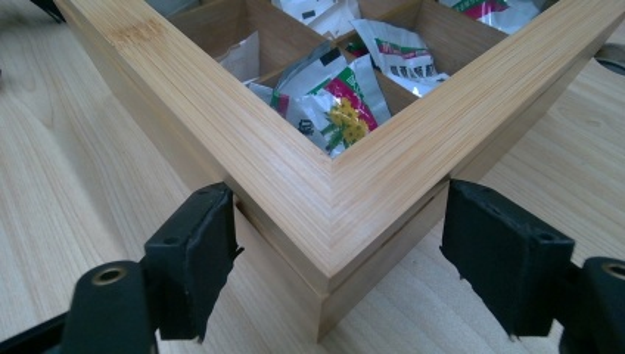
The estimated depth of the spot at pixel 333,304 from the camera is 9.1 cm.
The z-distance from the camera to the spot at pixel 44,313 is 15.0 cm.
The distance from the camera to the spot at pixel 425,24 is 17.8 cm.
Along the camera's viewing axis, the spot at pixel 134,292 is 5.6 cm out.
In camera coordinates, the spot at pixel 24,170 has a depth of 19.8 cm.
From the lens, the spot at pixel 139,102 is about 15.4 cm away.
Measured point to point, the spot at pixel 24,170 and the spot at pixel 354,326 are 21.8 cm apart.
